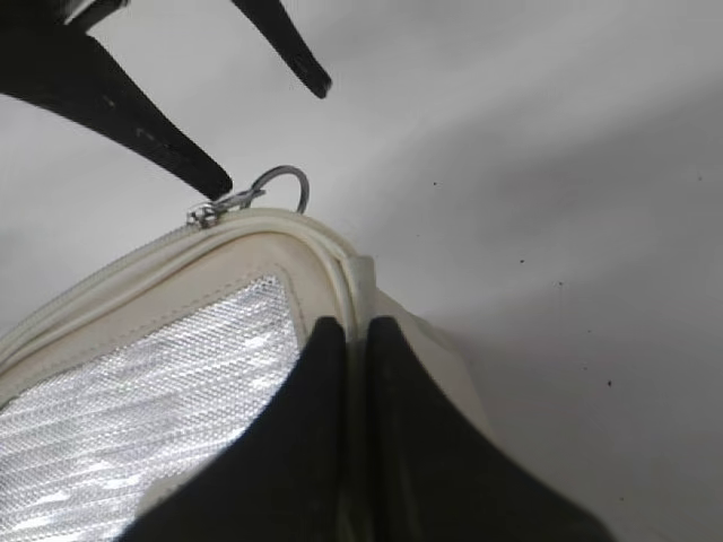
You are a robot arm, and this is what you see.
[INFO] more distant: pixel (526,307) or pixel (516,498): Pixel (526,307).
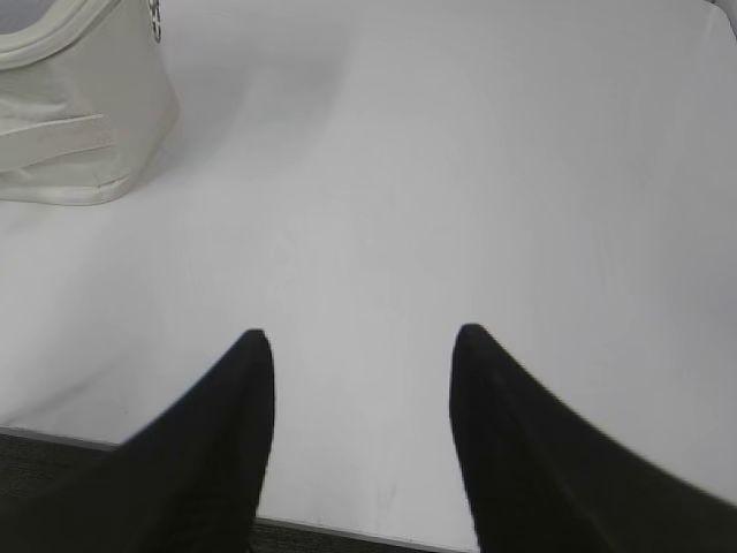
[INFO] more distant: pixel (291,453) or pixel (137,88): Pixel (137,88).
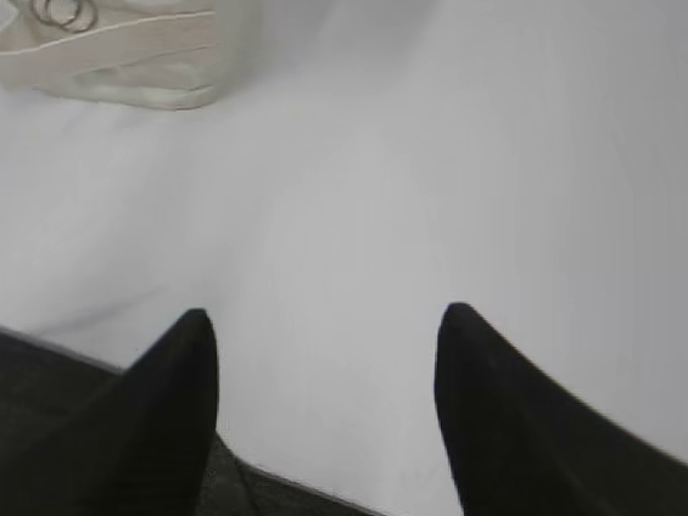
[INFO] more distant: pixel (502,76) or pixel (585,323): Pixel (502,76).
